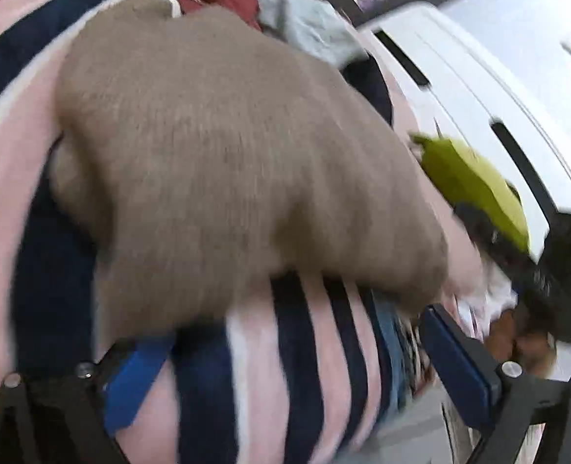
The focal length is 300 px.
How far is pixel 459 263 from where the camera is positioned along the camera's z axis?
507mm

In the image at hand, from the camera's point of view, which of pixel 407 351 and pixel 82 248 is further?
pixel 407 351

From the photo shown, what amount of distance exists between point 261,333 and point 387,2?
1732mm

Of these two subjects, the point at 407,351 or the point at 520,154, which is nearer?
the point at 407,351

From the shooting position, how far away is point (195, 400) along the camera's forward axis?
10.7 centimetres

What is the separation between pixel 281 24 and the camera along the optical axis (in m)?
0.330

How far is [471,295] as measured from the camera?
2.043 feet

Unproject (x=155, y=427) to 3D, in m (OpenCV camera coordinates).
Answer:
(-0.050, 0.074, 0.088)

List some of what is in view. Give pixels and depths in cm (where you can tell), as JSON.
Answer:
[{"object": "taupe knit sweater", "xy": [221, 163]}, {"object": "green plush", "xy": [475, 188], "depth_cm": 56.8}, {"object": "white headboard", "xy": [470, 85], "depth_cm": 89.6}]

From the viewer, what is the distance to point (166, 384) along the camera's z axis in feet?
0.334

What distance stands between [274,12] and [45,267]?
0.413 meters

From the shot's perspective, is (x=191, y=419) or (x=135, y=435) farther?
(x=191, y=419)

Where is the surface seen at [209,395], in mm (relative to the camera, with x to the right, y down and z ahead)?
(-33, 71, 113)

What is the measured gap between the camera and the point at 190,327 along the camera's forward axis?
4.89 inches

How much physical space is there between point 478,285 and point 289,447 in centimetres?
64.7

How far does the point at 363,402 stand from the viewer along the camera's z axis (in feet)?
0.663

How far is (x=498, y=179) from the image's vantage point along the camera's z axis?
22.70 inches

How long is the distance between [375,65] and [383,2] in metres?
1.235
